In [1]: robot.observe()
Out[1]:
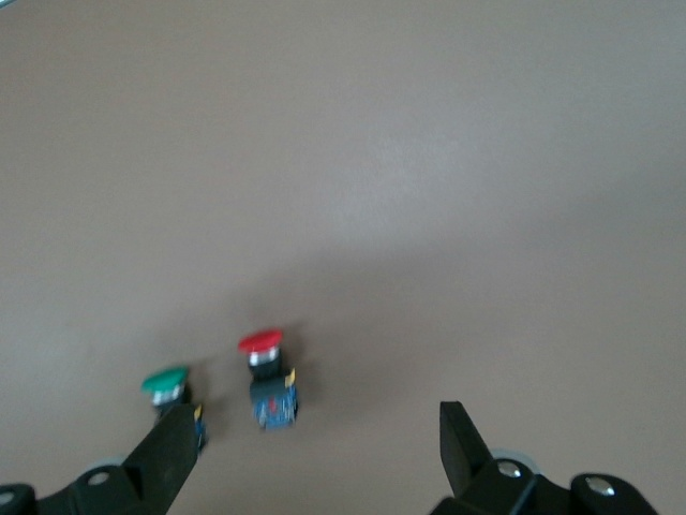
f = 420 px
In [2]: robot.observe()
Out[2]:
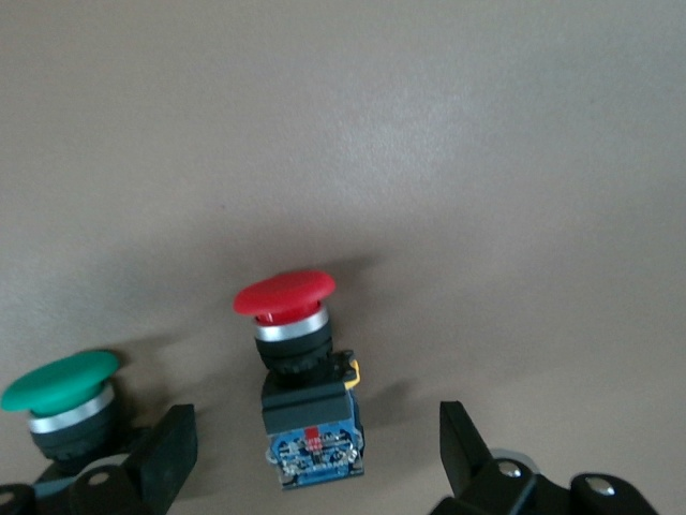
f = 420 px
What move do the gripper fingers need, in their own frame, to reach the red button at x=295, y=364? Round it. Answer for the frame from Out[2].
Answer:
left: 1 cm, up: 2 cm, back: 0 cm
